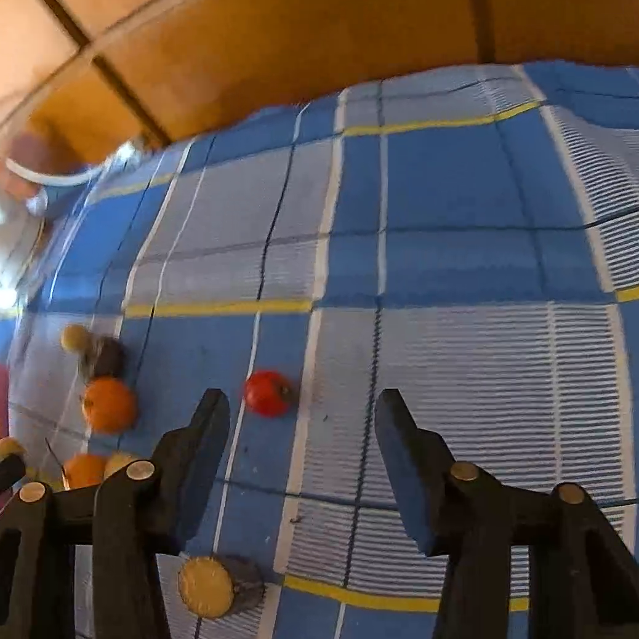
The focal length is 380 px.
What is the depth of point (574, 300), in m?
0.16
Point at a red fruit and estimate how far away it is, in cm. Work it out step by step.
Location: (266, 389)
Edge pixels: (243, 393), (292, 393)
Apparent size = 292 - 243 = 49 px
Actual size ≈ 2.6 cm
Depth = focal length * actual size / apparent size = 380 * 2.6 / 49 = 20.2 cm
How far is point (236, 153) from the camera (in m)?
0.33
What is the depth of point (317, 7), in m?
0.27
